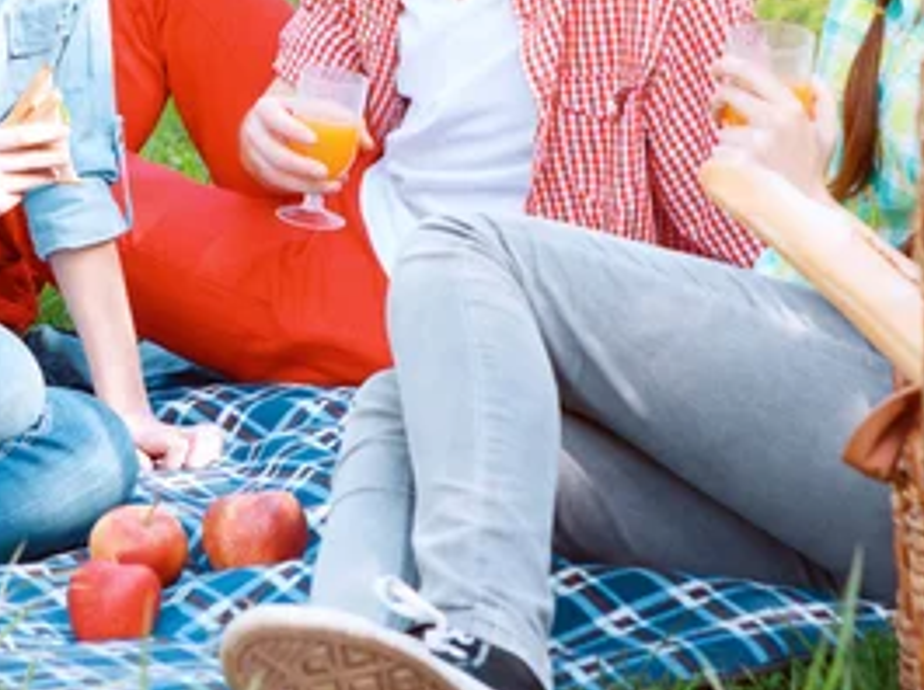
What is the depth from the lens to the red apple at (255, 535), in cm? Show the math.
Edge pixels: (202, 531), (309, 532)
Real size across the line of sight ≈ 12.2 cm
Size in the image = sqrt((309 - 202)^2 + (532 - 531)^2) = 107 px
Focal length ≈ 2410 px
Distance = focal length * real size / size in the image = 2410 * 12.2 / 107 = 274.8 cm
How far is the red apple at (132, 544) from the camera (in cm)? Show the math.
Edge pixels: (87, 545), (189, 545)
Real size across the line of sight ≈ 11.2 cm
Size in the image = 189 - 87 = 102 px
Distance = focal length * real size / size in the image = 2410 * 11.2 / 102 = 264.6 cm
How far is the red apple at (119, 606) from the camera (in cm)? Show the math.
Edge pixels: (66, 601), (162, 601)
Real size across the line of sight ≈ 10.0 cm
Size in the image = 162 - 66 = 96 px
Distance = focal length * real size / size in the image = 2410 * 10.0 / 96 = 251.0 cm
